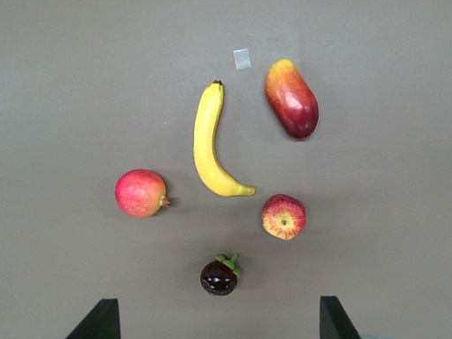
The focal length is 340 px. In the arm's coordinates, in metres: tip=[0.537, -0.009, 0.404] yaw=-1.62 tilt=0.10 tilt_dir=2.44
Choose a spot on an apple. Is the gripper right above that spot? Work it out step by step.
Apple: pixel (284, 216)
Where the gripper would land: (251, 173)
Offset right in the picture ~ 0.052 m
Offset up in the picture ~ -0.057 m
Picture right, in the arm's axes = (cos(yaw), sin(yaw)) = (cos(-1.62), sin(-1.62)) = (-0.049, -0.999)
Picture up, in the arm's axes = (-sin(yaw), cos(yaw)) = (0.999, -0.049)
Move = offset right * picture right + offset up * picture up = 0.052 * (-0.049, -0.999) + (-0.057) * (0.999, -0.049) = (-0.059, -0.049) m
New position = tip + move = (0.537, -0.009) + (-0.059, -0.049) = (0.478, -0.058) m
Length of the move = sqrt((-0.059)**2 + (-0.049)**2) = 0.077 m
Lined up (within 0.02 m)? 0.077 >= 0.02, so no
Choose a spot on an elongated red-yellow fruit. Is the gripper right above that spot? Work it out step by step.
Elongated red-yellow fruit: pixel (291, 100)
Where the gripper would land: (251, 173)
Offset right in the picture ~ 0.062 m
Offset up in the picture ~ 0.114 m
Picture right, in the arm's axes = (cos(yaw), sin(yaw)) = (cos(-1.62), sin(-1.62)) = (-0.049, -0.999)
Picture up, in the arm's axes = (-sin(yaw), cos(yaw)) = (0.999, -0.049)
Move = offset right * picture right + offset up * picture up = 0.062 * (-0.049, -0.999) + 0.114 * (0.999, -0.049) = (0.111, -0.068) m
New position = tip + move = (0.537, -0.009) + (0.111, -0.068) = (0.648, -0.077) m
Length of the move = sqrt(0.111**2 + (-0.068)**2) = 0.130 m
Lined up (within 0.02 m)? 0.130 >= 0.02, so no
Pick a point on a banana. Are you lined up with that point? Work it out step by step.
Banana: pixel (214, 176)
Where the gripper would land: (251, 173)
Offset right in the picture ~ -0.057 m
Offset up in the picture ~ 0.000 m
Picture right, in the arm's axes = (cos(yaw), sin(yaw)) = (cos(-1.62), sin(-1.62)) = (-0.049, -0.999)
Picture up, in the arm's axes = (-sin(yaw), cos(yaw)) = (0.999, -0.049)
Move = offset right * picture right + offset up * picture up = -0.057 * (-0.049, -0.999) + 0.000 * (0.999, -0.049) = (0.003, 0.057) m
New position = tip + move = (0.537, -0.009) + (0.003, 0.057) = (0.540, 0.048) m
Length of the move = sqrt(0.003**2 + 0.057**2) = 0.057 m
Lined up (within 0.02 m)? 0.057 >= 0.02, so no
